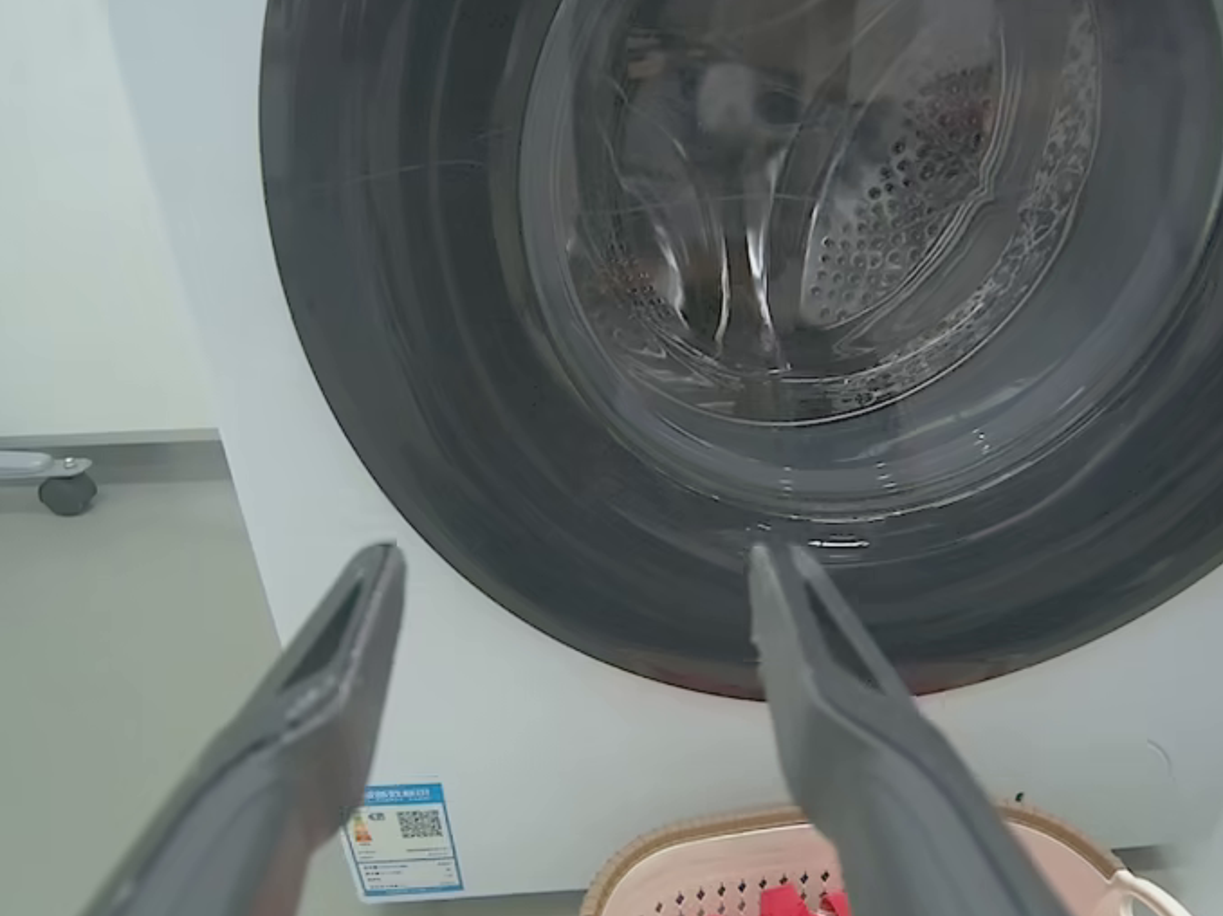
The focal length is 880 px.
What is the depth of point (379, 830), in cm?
55.8
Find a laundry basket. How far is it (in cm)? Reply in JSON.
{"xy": [702, 866], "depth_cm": 50.5}
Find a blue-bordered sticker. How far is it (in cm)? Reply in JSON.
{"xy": [397, 830], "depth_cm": 56.0}
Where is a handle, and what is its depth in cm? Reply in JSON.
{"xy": [1135, 888], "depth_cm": 44.6}
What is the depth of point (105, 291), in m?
1.027
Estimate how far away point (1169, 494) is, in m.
0.419
